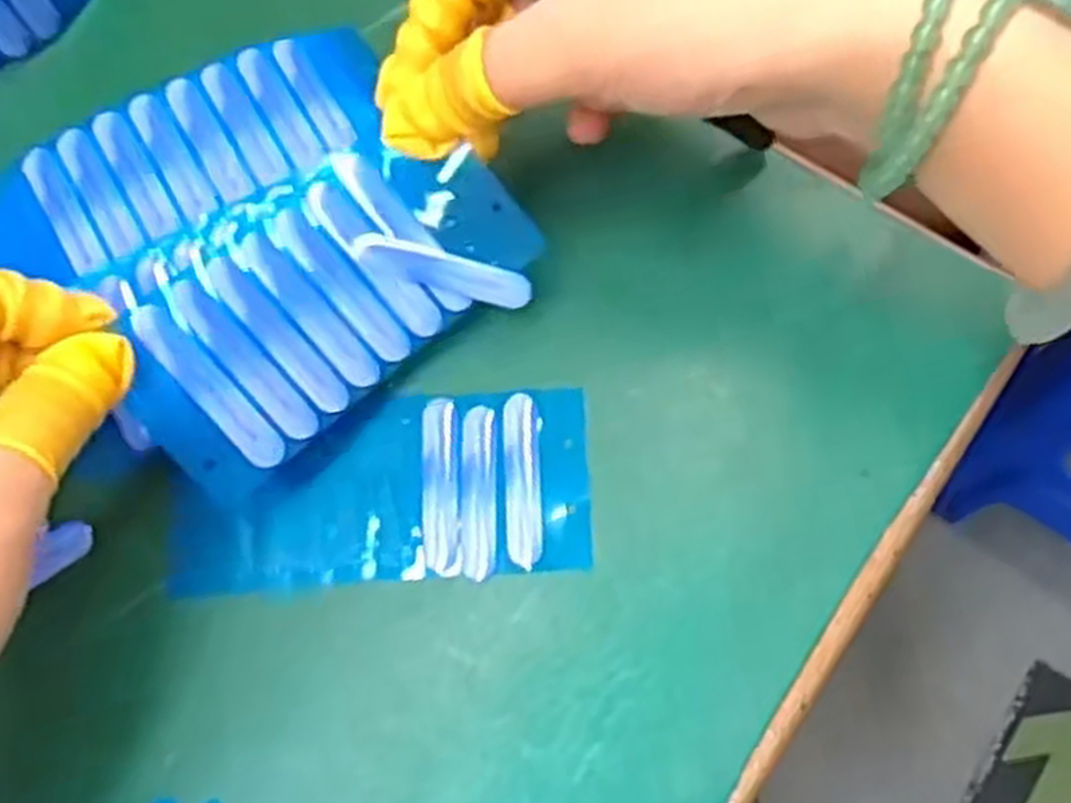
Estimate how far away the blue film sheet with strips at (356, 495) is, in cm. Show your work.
Endpoints: (180, 508), (591, 484)
Actual size ≈ 12.0 cm
Size in pixels = √((591 − 180)² + (508 − 484)²) = 412 px
Focal length ≈ 1050 px
Depth = focal length × actual size / size in pixels = 1050 × 12.0 / 412 = 30.6 cm
